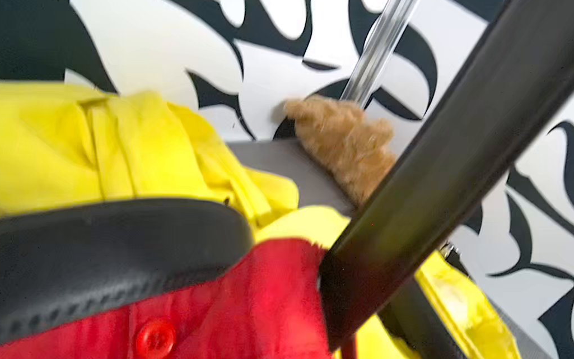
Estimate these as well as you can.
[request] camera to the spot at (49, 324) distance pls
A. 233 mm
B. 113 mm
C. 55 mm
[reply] B
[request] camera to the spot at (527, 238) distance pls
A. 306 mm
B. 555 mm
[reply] B
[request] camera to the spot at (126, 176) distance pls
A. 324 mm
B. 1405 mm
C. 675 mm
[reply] A
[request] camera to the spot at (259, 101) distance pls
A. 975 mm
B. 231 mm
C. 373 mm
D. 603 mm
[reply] D
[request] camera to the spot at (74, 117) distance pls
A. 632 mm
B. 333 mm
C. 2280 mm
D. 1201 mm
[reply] B
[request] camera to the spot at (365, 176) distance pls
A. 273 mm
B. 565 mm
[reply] B
